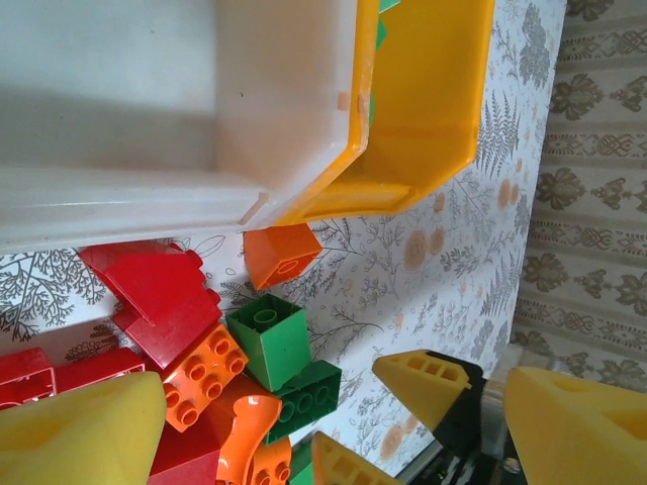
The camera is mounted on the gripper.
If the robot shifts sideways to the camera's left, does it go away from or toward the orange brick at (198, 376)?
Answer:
Toward.
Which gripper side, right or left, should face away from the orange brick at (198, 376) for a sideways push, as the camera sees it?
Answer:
Right.
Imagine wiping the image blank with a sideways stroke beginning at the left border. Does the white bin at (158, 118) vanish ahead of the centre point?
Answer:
Yes.
